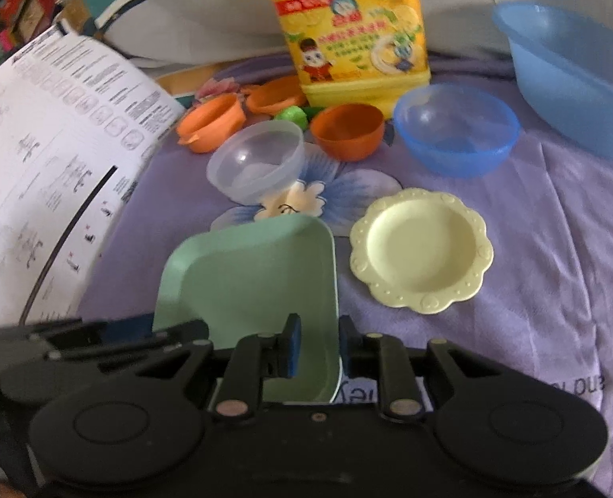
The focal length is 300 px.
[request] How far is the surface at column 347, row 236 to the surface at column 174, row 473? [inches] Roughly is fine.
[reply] My estimate is 7 inches.
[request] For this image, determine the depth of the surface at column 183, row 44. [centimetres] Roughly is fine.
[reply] 37 centimetres or so.
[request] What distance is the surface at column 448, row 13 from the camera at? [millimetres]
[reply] About 263 millimetres from the camera.
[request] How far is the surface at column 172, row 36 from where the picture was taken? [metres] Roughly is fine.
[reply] About 0.37 metres.
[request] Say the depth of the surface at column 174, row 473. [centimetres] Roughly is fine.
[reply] About 4 centimetres from the camera.
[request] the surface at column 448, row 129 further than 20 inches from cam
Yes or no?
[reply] no
